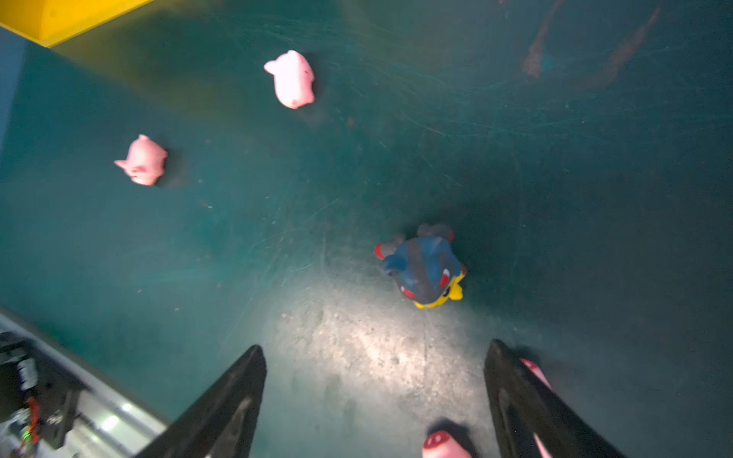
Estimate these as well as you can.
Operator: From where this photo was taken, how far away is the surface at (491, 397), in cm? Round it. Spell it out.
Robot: Nine centimetres
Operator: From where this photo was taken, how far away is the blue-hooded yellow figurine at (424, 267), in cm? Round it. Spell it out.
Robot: Thirteen centimetres
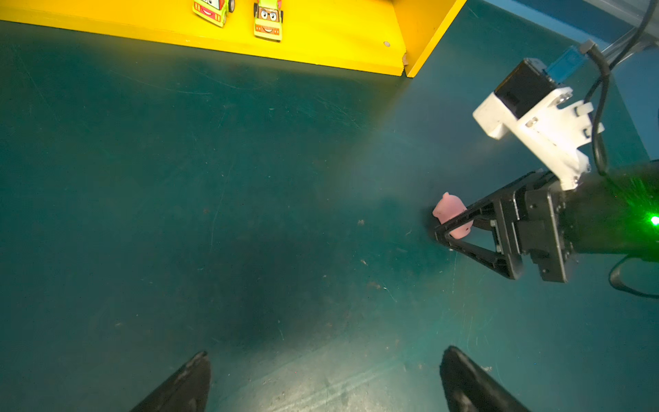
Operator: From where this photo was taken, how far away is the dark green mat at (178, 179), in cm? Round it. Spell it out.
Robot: Twenty centimetres
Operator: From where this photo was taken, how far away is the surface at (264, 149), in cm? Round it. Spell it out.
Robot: Twenty-three centimetres
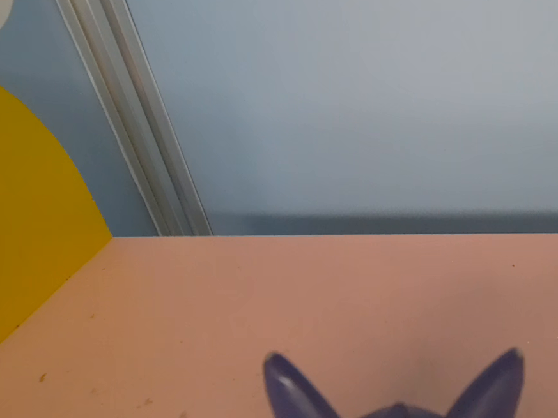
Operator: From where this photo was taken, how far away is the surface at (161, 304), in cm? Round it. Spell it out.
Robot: Twenty-two centimetres
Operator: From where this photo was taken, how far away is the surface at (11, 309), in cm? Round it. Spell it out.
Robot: Twenty-four centimetres
